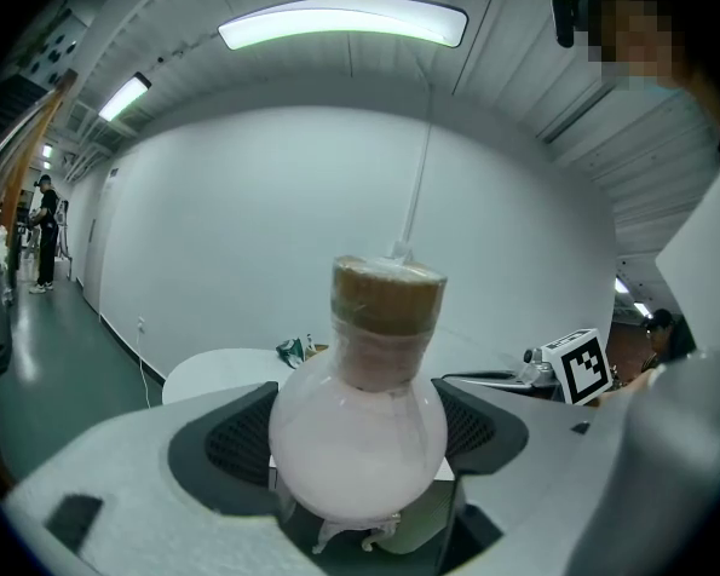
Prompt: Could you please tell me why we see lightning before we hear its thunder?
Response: Light travels through air much faster than sound does.

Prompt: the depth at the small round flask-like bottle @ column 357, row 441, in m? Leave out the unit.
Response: 0.049

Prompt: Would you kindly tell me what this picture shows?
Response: It shows a wide-angle view of an indoor workspace, with a round bottle with a brownish stopper between the dark jaws of a gripper.

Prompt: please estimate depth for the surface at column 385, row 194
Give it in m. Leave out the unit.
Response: 0.840

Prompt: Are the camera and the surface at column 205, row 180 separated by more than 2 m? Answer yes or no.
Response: No.

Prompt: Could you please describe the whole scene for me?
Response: A gripper is holding or facing a round, pale flask-like bottle with a wide cork-coloured top, in a room with white walls and a green floor. Behind it are a rounded white table and a cube with a black-and-white square marker. A person in dark clothes stands in the distance on the left, and other people are partly visible on the right.

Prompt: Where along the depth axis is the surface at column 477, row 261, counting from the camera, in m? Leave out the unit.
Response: 0.818

